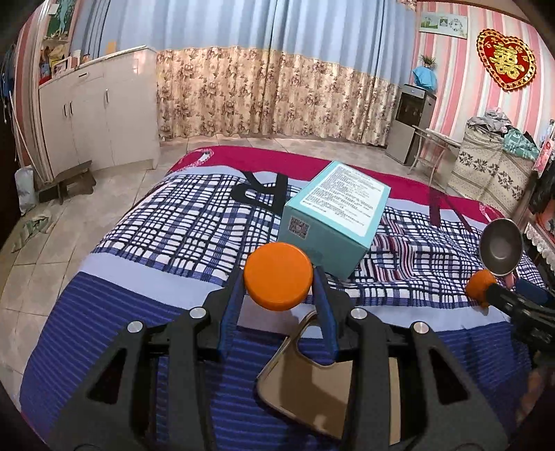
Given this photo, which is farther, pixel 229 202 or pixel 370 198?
pixel 229 202

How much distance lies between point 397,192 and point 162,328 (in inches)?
12.31

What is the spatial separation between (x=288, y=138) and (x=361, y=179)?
7.277 feet

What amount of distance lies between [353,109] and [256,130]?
1.198m

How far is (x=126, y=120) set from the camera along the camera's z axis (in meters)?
1.096

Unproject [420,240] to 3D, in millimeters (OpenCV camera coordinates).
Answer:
(161, 23, 202)

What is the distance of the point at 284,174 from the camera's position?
0.274m

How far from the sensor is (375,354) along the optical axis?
5.2 centimetres

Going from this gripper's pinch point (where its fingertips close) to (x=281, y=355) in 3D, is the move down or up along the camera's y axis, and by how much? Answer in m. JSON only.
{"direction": "down", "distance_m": 0.045}

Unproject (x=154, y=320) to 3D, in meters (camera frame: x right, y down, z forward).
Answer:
(-0.081, 0.065, 0.112)

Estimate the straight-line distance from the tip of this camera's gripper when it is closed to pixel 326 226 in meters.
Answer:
0.050

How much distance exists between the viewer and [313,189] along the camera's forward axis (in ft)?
0.578

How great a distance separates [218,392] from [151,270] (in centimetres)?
10.1

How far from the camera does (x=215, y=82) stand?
1.619 meters

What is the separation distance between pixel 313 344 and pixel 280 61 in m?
2.223

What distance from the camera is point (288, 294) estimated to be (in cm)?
10.5

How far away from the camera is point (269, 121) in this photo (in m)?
2.052

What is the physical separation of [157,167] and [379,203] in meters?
1.594

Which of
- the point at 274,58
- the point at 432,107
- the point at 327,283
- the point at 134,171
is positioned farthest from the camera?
the point at 432,107

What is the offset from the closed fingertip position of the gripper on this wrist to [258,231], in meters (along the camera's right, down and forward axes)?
(-0.017, -0.025, 0.059)

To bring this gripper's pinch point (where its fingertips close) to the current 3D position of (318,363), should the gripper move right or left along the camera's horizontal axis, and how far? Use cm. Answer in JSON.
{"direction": "right", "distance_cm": 2.6}

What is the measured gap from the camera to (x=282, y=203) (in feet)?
0.739

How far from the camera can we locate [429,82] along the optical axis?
165.0cm

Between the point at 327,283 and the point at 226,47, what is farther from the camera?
the point at 226,47

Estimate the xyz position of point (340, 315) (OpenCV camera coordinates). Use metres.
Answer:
(0.025, 0.037, 0.076)

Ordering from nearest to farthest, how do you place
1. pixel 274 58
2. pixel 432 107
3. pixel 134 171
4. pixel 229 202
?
pixel 229 202, pixel 134 171, pixel 274 58, pixel 432 107

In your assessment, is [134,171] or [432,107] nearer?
[134,171]
